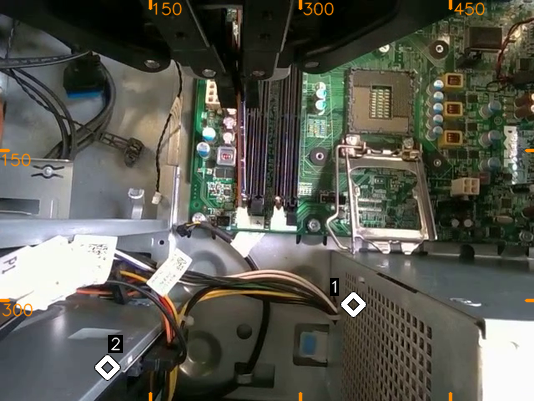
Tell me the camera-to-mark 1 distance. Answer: Approx. 15.7cm.
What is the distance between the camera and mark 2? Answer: Approx. 11.6cm.
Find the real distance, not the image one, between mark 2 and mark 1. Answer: Approx. 10.6cm.
